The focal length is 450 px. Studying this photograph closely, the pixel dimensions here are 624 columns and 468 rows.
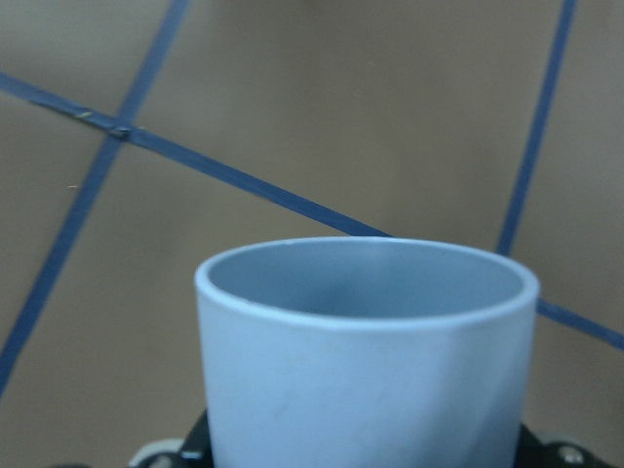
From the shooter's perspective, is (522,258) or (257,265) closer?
(257,265)

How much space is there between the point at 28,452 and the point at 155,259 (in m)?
0.119

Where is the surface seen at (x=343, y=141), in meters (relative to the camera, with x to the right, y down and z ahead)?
(0.019, -0.059, 0.286)

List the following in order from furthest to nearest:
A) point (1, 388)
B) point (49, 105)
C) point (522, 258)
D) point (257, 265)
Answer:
1. point (522, 258)
2. point (49, 105)
3. point (1, 388)
4. point (257, 265)

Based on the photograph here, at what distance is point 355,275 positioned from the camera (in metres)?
0.172

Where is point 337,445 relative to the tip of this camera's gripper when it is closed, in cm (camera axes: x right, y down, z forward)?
(-0.7, -1.3, -6.3)

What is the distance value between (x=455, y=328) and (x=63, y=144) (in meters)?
0.240

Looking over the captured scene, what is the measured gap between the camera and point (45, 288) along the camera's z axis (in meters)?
0.248

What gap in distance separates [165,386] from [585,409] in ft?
0.861

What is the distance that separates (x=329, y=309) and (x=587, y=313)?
220mm

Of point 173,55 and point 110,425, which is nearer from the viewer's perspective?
point 110,425

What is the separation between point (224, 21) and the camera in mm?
283

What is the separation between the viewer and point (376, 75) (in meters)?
0.295

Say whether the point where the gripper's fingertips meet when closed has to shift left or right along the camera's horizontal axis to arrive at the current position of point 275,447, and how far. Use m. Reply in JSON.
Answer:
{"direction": "left", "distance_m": 0.021}

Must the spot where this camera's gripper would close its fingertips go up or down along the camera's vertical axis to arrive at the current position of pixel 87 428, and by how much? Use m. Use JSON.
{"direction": "down", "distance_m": 0.046}

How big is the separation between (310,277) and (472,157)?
0.182 meters

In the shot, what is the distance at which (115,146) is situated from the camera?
0.263 m

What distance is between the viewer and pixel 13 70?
259 millimetres

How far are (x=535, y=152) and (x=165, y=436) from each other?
292 mm

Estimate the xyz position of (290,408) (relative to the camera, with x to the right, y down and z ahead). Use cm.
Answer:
(-0.5, 3.7, 9.8)

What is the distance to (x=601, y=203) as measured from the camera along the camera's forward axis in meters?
0.311

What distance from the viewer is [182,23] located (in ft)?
0.913

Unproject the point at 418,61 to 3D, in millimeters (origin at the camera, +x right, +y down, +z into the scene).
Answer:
(70, -116, 302)

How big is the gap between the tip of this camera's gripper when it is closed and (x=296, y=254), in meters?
0.054

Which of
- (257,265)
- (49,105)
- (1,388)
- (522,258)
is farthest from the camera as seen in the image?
(522,258)

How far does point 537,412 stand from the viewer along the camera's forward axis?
285 millimetres

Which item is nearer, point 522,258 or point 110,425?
point 110,425
